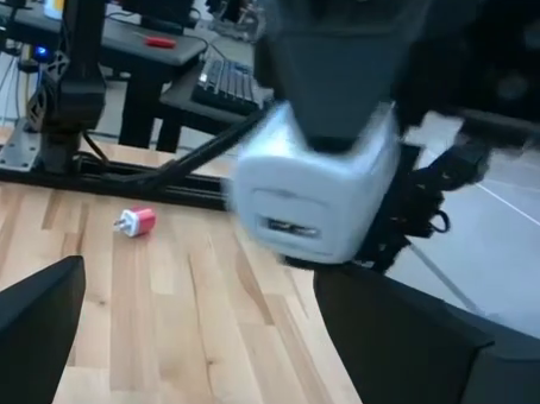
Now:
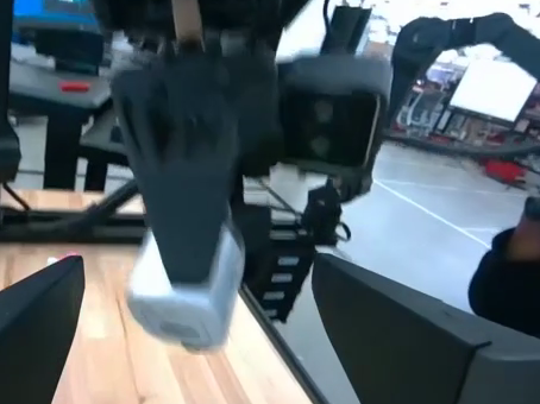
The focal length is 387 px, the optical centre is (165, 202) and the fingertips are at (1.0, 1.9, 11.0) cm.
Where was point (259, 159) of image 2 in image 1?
[423, 91]
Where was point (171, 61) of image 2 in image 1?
out of view
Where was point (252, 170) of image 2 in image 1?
[407, 108]
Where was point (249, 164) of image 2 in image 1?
[409, 93]
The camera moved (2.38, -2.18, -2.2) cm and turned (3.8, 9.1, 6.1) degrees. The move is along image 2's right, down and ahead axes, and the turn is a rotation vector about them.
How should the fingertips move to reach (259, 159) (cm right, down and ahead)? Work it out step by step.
In image 1: (423, 91)
Lens distortion: small
With the camera's turn undone = (423, 91) rotated by (-3.8, -9.1, -6.1) degrees = (328, 105)
Shift in x = 328 - 259 = 69 px
Pixels from centre = 328 - 165 = 163 px
Depth = (focal length * move right - pixels from centre * move ahead) / shift = (387 * 2.38 - 163 * (-2.2)) / 69 = (921.06 - (-358.6)) / 69 = 1279.66 / 69 = 18.5 cm
Right of the camera = (x - centre x) * depth / focal length = (259 - 165) * 18.5 / 387 = 4.5 cm
Down from the camera = (y - centre y) * depth / focal length = (159 - 202) * 18.5 / 387 = -2.1 cm
Offset = (right, down, depth) - fingertips = (4.5, -2.1, 18.5) - (1.0, 1.9, 11.0) = (3.5, -4.0, 7.5) cm
Would the fingertips close on that exact spot? no
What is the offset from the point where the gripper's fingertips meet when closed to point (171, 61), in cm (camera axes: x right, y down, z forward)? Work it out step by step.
In image 1: out of view, so can't triangulate
Depth: about 13.1 cm
Right of the camera = (x - centre x) * depth / focal length = (171 - 165) * 13.1 / 387 = 0.2 cm
Down from the camera = (y - centre y) * depth / focal length = (61 - 202) * 13.1 / 387 = -4.8 cm
Offset = (right, down, depth) - fingertips = (0.2, -4.8, 13.1) - (1.0, 1.9, 11.0) = (-0.8, -6.7, 2.1) cm
Would the fingertips close on that exact spot? no
